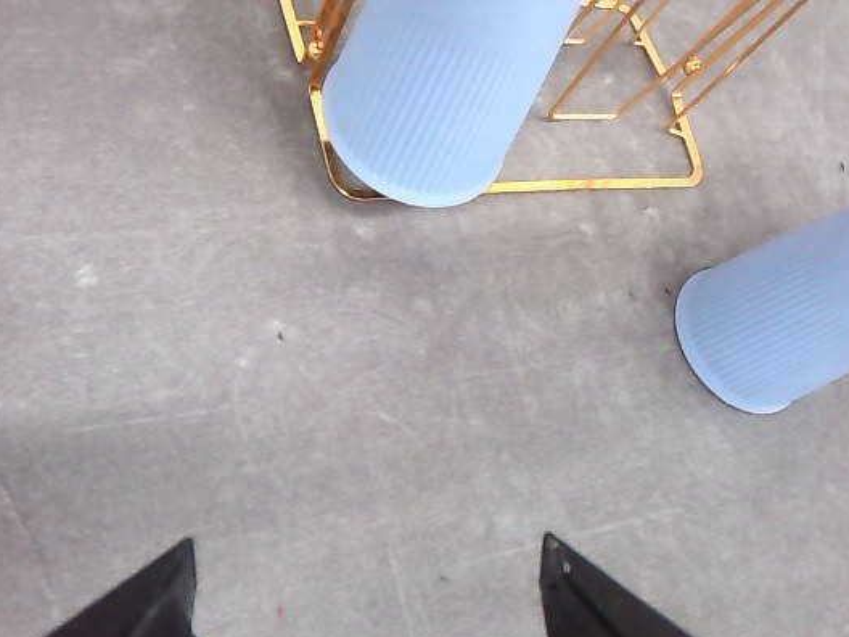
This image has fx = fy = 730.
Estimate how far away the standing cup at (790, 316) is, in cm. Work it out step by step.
Physical span ≈ 7.5 cm
Edges: (759, 246), (821, 387)
Span in pixels = √((821 - 759)² + (387 - 246)²) = 154 px
Depth = focal length × physical span / span in pixels = 730 × 7.5 / 154 = 35.6 cm
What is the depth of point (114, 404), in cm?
28.1
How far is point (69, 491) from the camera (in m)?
0.266
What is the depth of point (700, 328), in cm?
37.7
